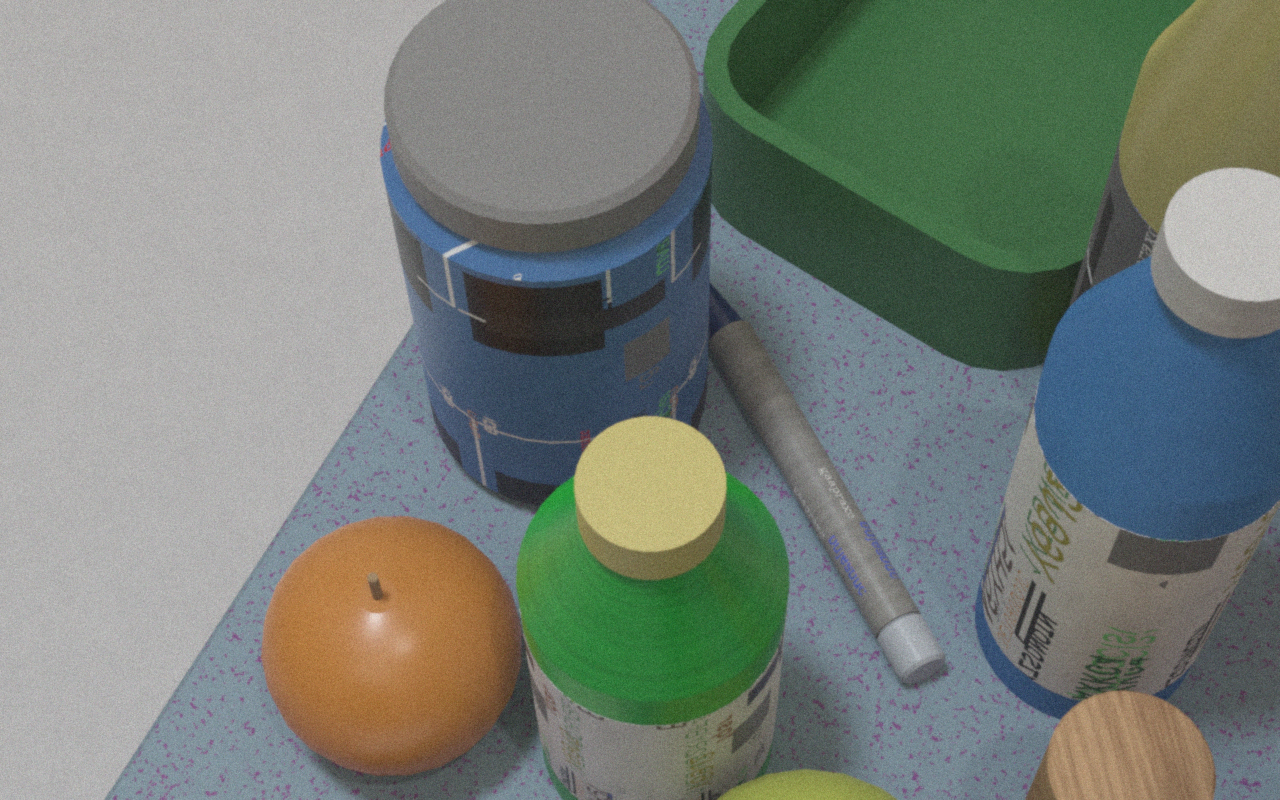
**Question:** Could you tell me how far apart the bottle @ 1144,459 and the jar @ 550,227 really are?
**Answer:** Between the bottle @ 1144,459 and the jar @ 550,227, the distance is 13.3 cm.

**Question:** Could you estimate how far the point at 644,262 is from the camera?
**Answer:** From the lens, the point at 644,262 is about 47.4 cm away.

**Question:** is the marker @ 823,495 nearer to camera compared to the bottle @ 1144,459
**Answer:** no

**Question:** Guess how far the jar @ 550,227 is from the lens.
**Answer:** The jar @ 550,227 lies at roughly 45.4 cm from the camera.

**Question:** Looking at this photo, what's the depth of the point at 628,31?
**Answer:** The range from the camera to the point at 628,31 is 47.6 cm.

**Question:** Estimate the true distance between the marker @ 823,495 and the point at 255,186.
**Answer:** Straight-line distance, the marker @ 823,495 to the point at 255,186: 94.2 cm.

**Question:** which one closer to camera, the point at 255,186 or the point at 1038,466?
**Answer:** Measured from the camera, the closer of the point at 255,186 and the point at 1038,466 is the point at 1038,466.

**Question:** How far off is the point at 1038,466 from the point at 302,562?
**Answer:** Measured in 3D, the distance from the point at 302,562 to the point at 1038,466 is 17.6 cm.

